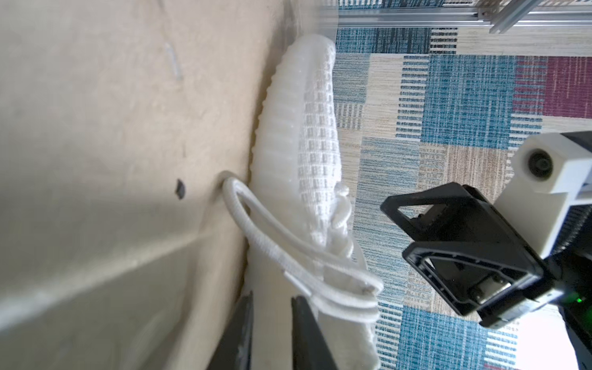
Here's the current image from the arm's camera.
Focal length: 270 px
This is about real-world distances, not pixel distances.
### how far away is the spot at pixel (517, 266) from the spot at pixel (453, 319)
The distance separating the spot at pixel (453, 319) and the spot at pixel (517, 266) is roughly 64.1 centimeters.

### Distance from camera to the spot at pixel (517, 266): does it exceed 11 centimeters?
Yep

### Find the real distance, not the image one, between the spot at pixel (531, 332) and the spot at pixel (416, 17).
Taking depth into account, the spot at pixel (531, 332) and the spot at pixel (416, 17) are 76.8 centimeters apart.

